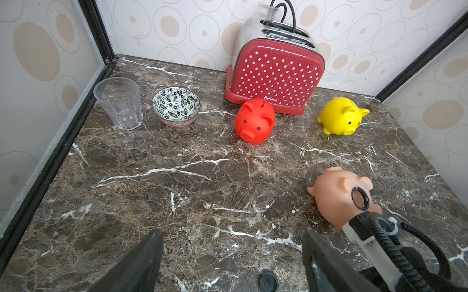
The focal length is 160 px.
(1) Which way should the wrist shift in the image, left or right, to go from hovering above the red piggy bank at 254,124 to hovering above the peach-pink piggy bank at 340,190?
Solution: right
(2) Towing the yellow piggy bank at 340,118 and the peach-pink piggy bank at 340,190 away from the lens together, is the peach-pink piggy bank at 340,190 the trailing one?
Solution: yes
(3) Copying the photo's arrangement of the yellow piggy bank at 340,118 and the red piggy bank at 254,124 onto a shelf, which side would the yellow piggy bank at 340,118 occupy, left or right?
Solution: right
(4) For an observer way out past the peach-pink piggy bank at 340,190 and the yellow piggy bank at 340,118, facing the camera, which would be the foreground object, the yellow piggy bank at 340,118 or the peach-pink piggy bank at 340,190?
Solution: the yellow piggy bank
